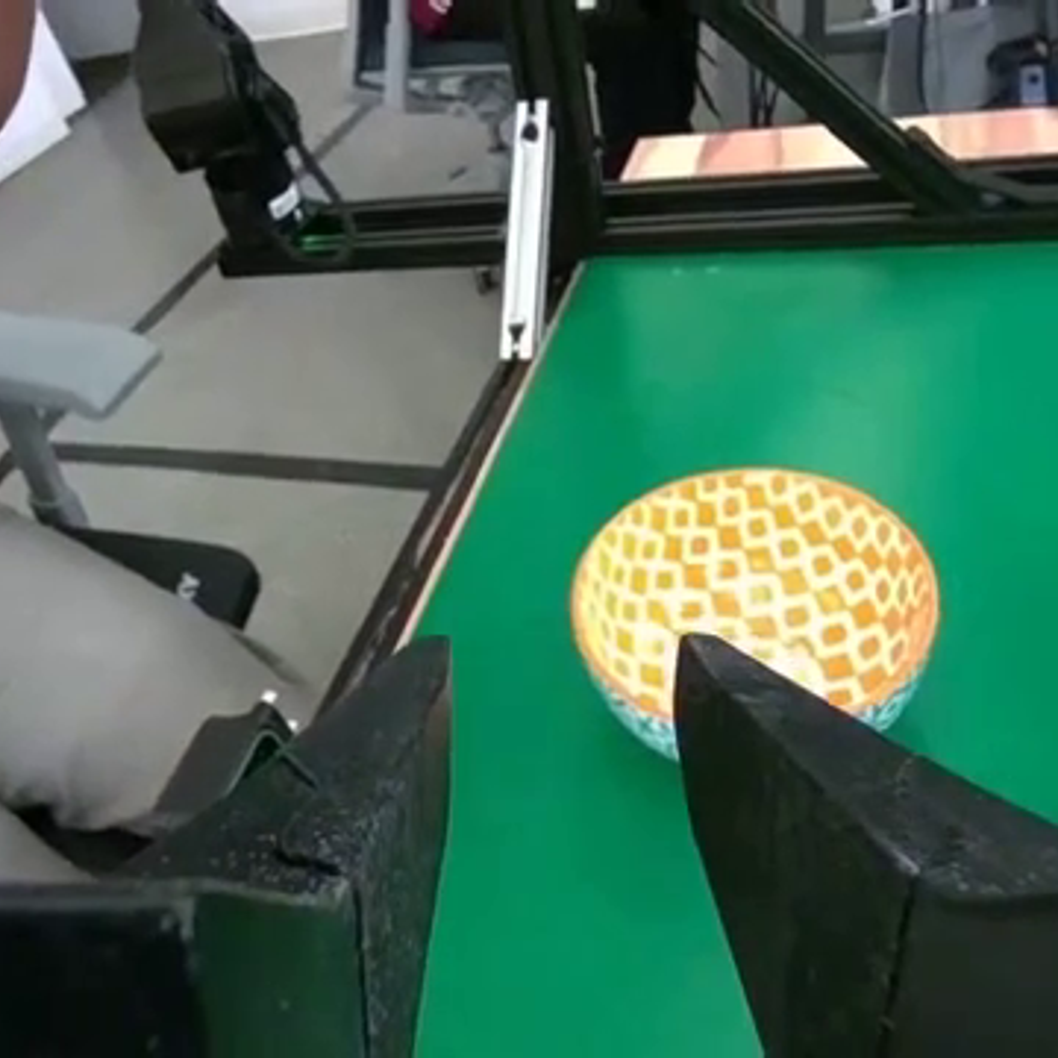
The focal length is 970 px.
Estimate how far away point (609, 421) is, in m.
0.490
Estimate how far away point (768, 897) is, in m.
0.083
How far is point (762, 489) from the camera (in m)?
0.357
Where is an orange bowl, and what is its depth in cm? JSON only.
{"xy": [756, 556], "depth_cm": 36.2}
